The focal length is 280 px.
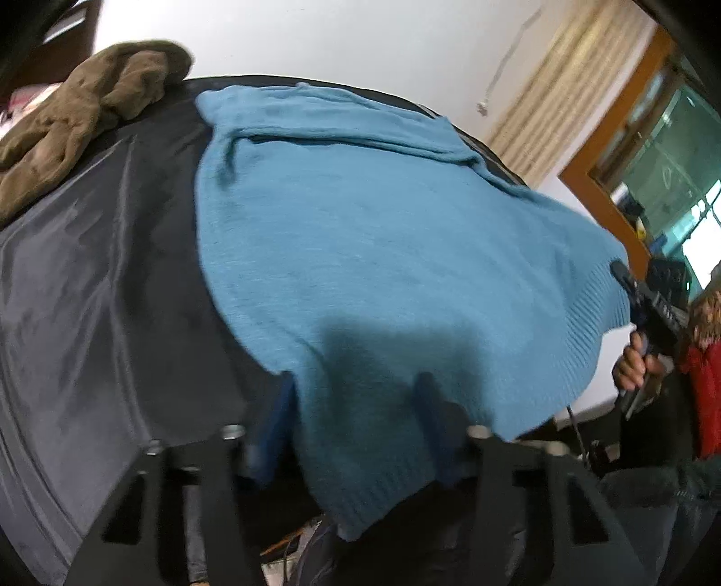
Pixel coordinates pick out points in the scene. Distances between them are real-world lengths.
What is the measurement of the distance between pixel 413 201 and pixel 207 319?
20.7cm

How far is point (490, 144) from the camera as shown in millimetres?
1111

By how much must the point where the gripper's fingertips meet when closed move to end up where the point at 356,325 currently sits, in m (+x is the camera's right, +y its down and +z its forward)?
(0.001, -0.025, 0.016)

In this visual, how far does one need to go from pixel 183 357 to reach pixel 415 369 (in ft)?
0.40

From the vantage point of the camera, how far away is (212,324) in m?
0.13

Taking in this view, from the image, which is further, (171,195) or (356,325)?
(171,195)

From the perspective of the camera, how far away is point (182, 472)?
0.190 ft

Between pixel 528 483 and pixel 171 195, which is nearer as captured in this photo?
pixel 528 483

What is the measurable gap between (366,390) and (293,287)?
0.07 meters

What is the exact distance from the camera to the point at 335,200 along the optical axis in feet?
0.69

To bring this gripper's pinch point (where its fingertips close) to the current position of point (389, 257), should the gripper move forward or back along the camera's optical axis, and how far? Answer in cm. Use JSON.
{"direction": "forward", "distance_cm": 6.0}

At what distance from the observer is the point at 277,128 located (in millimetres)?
229

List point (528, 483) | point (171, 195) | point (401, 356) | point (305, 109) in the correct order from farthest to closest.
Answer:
point (305, 109) → point (171, 195) → point (401, 356) → point (528, 483)

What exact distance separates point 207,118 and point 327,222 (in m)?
0.21

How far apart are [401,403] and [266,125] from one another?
275mm

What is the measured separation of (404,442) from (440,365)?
49 mm

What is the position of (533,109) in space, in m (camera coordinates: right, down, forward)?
(0.815, -0.903, 0.825)

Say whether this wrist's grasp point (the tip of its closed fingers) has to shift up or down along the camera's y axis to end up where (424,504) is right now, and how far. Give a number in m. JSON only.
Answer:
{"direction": "down", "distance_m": 0.068}

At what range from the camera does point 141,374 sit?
10.3 centimetres

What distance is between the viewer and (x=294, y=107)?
0.929ft

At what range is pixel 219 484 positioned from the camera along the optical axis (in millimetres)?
51

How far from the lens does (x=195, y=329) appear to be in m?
0.13

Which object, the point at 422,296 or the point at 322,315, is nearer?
the point at 322,315

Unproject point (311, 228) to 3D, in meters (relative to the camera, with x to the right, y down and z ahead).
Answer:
(-0.030, -0.054, 0.184)

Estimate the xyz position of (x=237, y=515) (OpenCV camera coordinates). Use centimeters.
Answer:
(-2.5, 4.5, 4.3)

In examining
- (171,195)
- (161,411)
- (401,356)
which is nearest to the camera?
(161,411)

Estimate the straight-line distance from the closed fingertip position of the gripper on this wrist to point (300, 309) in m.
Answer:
0.05
